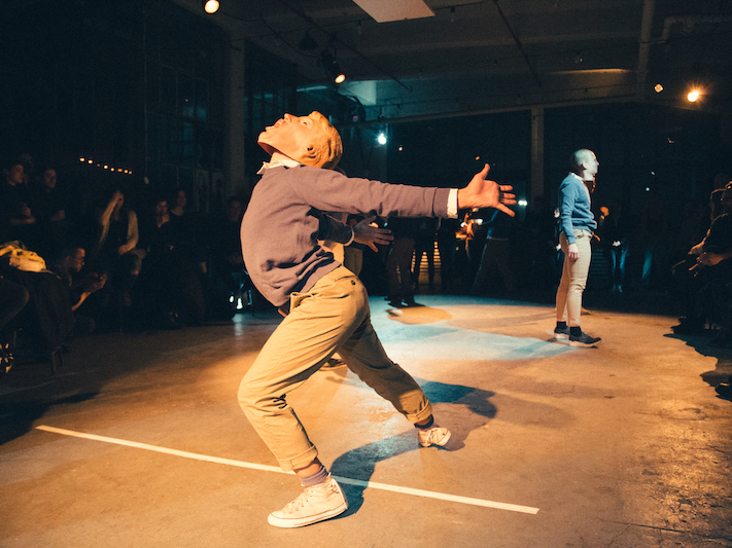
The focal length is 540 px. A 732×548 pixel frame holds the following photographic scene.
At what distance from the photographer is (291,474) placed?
2.42 m

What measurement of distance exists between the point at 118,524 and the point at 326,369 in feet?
8.25

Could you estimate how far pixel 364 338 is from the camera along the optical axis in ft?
7.84

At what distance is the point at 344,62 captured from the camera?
13.7 meters

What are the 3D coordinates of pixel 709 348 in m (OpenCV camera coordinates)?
(3.15, 0.68, 4.92)

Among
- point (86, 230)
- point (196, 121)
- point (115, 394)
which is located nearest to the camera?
point (115, 394)

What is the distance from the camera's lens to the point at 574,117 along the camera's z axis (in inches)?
603

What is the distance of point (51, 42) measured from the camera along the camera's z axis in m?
7.81

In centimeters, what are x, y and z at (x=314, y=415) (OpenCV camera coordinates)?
(-31, 84, 320)

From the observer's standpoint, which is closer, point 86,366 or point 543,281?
point 86,366

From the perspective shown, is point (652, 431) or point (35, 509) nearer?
point (35, 509)

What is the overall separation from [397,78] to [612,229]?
726cm

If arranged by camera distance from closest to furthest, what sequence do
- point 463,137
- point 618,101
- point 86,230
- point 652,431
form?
point 652,431, point 86,230, point 618,101, point 463,137

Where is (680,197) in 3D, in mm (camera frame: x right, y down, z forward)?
(8502, -2063, 14562)

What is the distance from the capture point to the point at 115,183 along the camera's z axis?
810cm

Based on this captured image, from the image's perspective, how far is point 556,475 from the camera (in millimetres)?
2326

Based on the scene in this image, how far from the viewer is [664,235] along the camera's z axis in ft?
34.9

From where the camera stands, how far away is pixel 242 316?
7427 mm

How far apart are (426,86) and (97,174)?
36.3ft

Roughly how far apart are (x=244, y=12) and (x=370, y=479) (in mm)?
11007

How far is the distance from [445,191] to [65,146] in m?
7.78

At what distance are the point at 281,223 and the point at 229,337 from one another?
4.00 metres

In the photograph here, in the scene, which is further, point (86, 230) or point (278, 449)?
point (86, 230)
